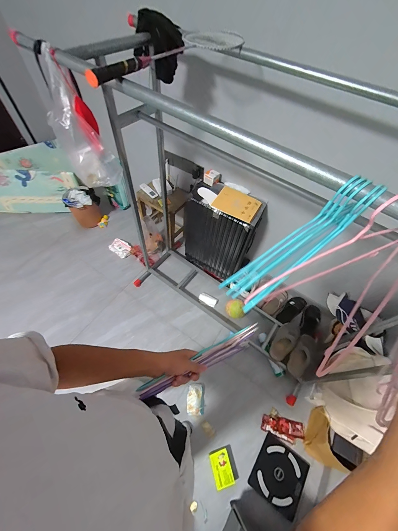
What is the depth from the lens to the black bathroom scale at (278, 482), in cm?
121.1
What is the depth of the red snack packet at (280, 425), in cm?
131.3
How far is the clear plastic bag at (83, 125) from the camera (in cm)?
76.7
